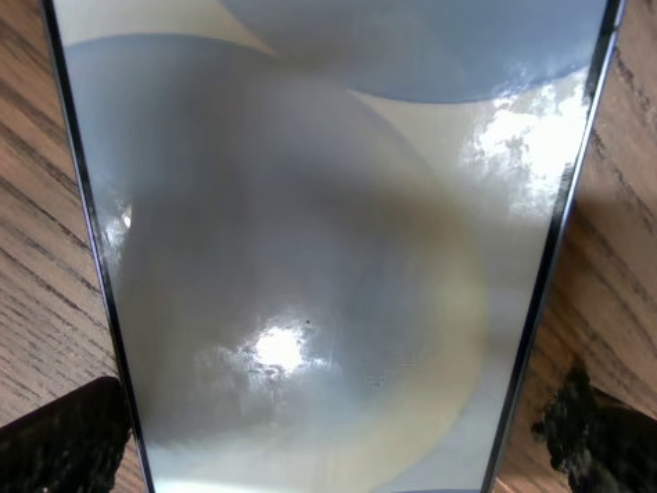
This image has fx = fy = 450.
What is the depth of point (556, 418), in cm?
9.6
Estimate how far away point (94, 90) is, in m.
0.064
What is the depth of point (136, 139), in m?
0.066
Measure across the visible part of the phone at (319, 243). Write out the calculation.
Physical size ≈ 7.6 cm
Endpoints: (92, 243), (557, 243)
Size in the image = 557 - 92 = 465 px
